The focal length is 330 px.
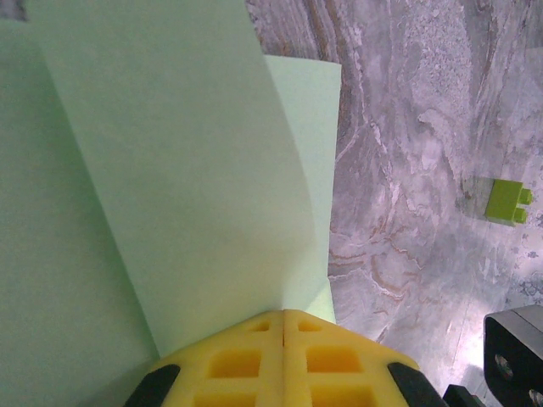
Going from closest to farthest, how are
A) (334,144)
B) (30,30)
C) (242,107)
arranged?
(30,30), (242,107), (334,144)

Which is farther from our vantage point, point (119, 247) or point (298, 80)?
point (298, 80)

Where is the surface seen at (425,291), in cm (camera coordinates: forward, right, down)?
(19.4, 8.8, 5.1)

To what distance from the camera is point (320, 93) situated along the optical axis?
3.38 inches

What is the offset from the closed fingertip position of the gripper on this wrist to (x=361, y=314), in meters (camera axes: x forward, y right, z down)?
(0.043, 0.034, 0.010)

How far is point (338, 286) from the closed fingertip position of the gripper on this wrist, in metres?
0.033

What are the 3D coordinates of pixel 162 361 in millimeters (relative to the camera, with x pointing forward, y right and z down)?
(66, -23, 31)

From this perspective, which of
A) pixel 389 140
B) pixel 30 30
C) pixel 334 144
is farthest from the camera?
pixel 389 140

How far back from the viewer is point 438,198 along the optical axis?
176 millimetres

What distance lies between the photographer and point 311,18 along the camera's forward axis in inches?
3.15

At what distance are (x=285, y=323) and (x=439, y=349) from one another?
0.752 feet

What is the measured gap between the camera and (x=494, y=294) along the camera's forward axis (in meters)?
0.408

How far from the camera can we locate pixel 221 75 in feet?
0.202

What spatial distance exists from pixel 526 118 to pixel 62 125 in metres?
0.390

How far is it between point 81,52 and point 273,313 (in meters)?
0.070

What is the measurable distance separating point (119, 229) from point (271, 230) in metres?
0.035

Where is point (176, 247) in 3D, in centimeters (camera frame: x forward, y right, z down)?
(6.2, -1.9, 0.8)

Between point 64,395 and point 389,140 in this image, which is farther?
point 389,140

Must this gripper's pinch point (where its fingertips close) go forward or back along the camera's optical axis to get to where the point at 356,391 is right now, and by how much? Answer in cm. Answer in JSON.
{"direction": "back", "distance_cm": 3.5}

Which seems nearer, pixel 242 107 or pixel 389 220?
pixel 242 107

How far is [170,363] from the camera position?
0.065m

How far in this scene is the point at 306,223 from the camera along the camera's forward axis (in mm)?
91

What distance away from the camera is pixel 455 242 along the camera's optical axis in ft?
0.722

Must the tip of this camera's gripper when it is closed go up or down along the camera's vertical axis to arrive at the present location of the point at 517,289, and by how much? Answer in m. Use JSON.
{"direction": "down", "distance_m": 0.111}

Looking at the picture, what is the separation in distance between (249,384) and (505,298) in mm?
570

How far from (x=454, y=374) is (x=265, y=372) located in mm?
342

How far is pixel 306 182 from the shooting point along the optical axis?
0.289 ft
